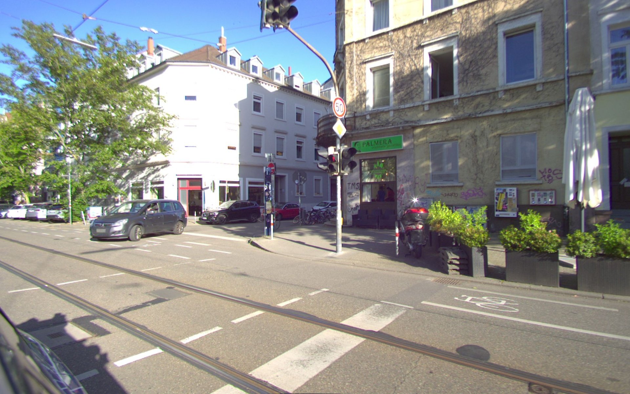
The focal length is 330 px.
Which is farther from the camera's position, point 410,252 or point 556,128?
point 556,128

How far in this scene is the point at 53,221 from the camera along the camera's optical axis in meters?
25.2

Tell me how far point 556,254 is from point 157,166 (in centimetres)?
2725

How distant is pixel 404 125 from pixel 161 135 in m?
20.6

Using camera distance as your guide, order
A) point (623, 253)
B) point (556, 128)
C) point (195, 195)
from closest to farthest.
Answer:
point (623, 253) < point (556, 128) < point (195, 195)

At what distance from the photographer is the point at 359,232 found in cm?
1329

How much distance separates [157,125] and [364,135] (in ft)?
52.5

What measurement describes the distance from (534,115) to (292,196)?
76.5ft

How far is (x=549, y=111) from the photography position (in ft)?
36.6

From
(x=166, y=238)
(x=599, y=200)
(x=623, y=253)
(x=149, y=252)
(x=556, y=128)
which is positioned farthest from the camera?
(x=166, y=238)

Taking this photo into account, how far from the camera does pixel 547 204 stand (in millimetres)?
11137

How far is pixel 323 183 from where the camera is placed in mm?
35803

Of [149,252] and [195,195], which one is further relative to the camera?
[195,195]

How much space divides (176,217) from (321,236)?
23.7 ft

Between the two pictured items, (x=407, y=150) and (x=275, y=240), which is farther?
(x=407, y=150)

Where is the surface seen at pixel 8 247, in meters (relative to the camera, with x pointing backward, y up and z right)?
(-11.53, -1.76, -10.62)

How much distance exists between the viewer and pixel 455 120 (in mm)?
12935

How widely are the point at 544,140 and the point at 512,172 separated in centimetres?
139

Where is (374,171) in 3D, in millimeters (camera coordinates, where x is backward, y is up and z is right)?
(-14965, 1098, 2954)

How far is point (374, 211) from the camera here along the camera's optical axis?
48.8 feet

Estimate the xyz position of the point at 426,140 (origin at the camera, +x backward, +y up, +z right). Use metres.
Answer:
(-13.62, 2.24, 4.83)

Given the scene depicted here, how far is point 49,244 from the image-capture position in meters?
12.1

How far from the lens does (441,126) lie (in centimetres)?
1326
